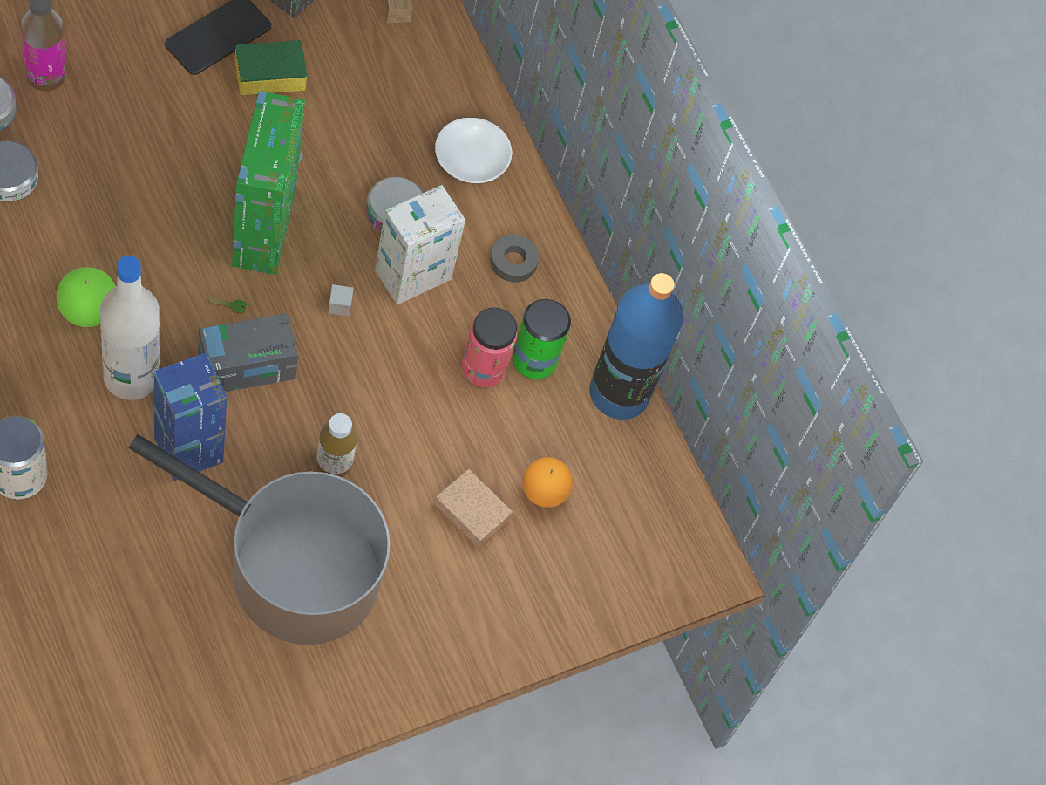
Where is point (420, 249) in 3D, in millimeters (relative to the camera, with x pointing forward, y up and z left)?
(3137, 196, 140)

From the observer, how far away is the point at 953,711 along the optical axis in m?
3.921

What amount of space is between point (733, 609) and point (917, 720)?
91.2 cm

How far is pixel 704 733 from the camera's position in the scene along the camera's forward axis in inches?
151.14

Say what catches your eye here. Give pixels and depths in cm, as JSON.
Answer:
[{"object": "box", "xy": [419, 244], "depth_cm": 312.3}]

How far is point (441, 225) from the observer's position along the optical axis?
3.127m

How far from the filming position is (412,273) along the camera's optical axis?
319.1cm

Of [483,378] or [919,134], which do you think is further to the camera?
[919,134]

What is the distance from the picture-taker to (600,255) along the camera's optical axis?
11.809 ft

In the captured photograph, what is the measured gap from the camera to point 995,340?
427.1 cm

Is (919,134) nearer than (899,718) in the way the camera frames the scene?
No

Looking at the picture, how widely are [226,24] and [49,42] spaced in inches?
11.77

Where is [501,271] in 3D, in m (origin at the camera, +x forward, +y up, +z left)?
(3.282, 0.173, 0.031)

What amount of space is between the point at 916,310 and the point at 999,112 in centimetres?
50.7

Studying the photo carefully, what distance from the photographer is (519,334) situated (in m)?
3.166

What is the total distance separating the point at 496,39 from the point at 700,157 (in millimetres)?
710

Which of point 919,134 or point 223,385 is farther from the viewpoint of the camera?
point 919,134

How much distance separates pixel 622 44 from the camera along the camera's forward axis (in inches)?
128.08
